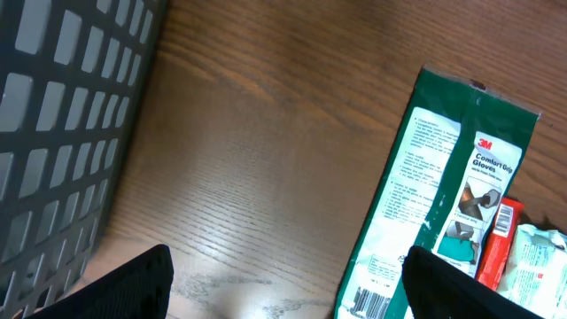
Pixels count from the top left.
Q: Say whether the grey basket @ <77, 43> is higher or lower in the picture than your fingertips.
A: higher
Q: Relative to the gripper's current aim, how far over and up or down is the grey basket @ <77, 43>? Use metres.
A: left: 0.110; up: 0.061
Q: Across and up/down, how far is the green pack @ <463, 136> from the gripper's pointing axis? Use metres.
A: right: 0.181; down: 0.035
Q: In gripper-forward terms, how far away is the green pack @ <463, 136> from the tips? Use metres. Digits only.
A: 0.201
